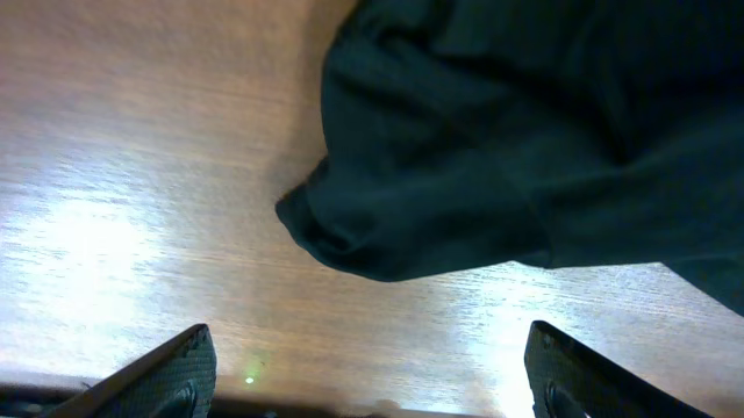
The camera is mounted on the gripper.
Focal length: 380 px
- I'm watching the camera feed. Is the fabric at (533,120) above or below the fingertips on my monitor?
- Above.
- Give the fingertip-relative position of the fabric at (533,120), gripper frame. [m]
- 0.087 m right, 0.026 m up and 0.135 m forward.
